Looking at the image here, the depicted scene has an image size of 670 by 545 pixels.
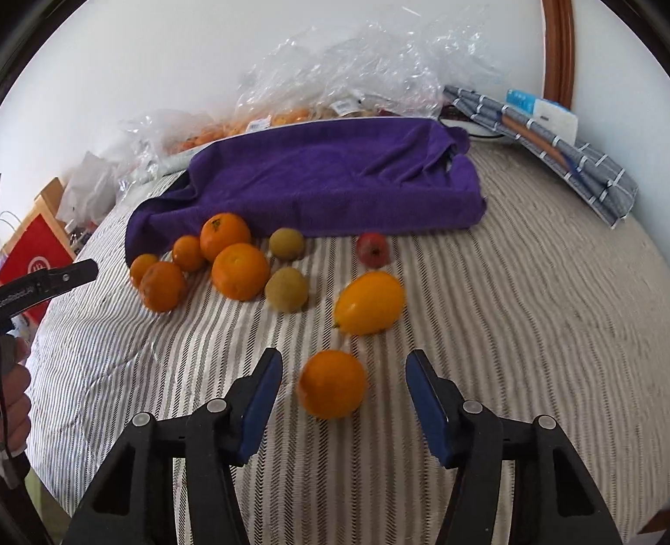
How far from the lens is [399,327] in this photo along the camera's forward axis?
14.9cm

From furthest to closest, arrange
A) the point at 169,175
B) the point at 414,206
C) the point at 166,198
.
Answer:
1. the point at 169,175
2. the point at 166,198
3. the point at 414,206

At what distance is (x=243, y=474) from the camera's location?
101mm

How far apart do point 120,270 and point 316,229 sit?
240mm

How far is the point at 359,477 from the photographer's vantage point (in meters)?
0.10

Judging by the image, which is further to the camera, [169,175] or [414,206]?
[169,175]

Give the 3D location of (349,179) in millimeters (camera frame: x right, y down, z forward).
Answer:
(14, -94, 260)

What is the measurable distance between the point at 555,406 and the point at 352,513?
12.0 cm

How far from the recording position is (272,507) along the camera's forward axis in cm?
8.8

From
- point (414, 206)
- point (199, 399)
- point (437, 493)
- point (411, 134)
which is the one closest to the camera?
point (437, 493)

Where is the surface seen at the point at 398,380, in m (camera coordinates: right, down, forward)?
(0.033, 0.055, 0.127)

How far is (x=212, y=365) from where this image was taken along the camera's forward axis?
146 millimetres

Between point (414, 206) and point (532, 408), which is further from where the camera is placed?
point (414, 206)

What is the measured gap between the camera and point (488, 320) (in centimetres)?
14.1

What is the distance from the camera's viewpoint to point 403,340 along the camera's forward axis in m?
0.14

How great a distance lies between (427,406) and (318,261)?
0.448ft

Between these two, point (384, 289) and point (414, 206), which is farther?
point (414, 206)

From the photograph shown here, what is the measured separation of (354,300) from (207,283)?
5.01 inches

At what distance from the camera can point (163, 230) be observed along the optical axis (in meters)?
0.23

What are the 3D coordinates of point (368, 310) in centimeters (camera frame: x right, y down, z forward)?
(1.7, 1.9, 13.5)

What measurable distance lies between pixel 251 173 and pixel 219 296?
19.4 centimetres

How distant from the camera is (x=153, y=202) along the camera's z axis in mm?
245

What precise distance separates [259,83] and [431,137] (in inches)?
14.06
